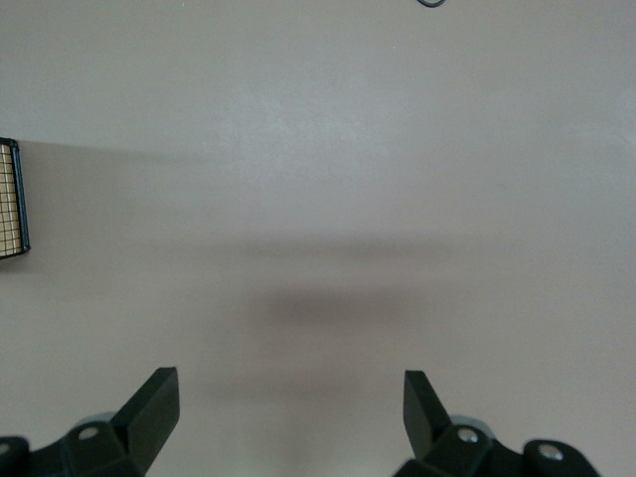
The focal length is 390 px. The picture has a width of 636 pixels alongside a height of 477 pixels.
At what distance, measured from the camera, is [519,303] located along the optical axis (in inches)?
22.33

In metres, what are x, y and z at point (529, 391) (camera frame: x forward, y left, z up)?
(0.587, -0.322, -0.233)

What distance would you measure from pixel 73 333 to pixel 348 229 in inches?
17.12

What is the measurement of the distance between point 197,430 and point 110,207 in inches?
14.19

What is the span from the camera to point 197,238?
1.796ft

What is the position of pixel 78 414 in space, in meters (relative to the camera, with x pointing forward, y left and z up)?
(0.582, 0.370, -0.267)

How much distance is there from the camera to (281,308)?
1.850ft

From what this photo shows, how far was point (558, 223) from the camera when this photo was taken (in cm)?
55.1

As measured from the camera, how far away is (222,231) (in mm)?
546

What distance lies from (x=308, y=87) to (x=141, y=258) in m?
0.337

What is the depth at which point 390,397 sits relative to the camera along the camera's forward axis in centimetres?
58.7

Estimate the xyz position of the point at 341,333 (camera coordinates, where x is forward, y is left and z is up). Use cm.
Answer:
(57.0, -3.1, -13.8)

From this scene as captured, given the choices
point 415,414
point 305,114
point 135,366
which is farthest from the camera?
point 135,366

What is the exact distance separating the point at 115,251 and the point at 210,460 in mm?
353

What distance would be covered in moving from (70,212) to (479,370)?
2.109ft

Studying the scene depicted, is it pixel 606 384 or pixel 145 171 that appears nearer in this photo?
pixel 145 171

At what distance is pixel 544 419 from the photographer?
0.595 m

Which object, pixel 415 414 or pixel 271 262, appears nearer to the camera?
pixel 415 414

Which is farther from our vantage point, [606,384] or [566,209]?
[606,384]

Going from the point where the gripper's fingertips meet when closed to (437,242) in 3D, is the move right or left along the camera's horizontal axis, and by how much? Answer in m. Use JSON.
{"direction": "right", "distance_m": 0.179}

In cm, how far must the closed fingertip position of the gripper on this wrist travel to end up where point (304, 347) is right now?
42.1

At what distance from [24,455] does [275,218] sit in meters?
0.450

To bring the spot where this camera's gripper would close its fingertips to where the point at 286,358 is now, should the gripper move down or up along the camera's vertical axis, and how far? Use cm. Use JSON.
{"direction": "down", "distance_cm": 11.7}

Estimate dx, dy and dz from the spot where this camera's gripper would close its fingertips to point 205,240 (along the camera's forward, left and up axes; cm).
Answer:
(38.4, 15.3, 5.8)

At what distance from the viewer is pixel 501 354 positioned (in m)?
0.578

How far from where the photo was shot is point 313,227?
0.547 m

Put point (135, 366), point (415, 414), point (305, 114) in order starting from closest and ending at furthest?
point (415, 414) < point (305, 114) < point (135, 366)
